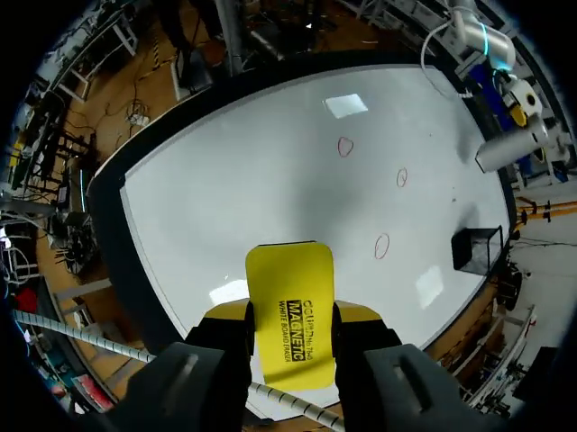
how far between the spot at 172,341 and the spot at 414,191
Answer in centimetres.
50.1 centimetres
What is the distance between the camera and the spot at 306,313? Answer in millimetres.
92 millimetres
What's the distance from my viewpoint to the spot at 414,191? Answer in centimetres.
27.5 centimetres
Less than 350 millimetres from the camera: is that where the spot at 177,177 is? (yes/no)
Yes
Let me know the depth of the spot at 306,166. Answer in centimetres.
26.4 centimetres
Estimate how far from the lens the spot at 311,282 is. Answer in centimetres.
9.4 centimetres
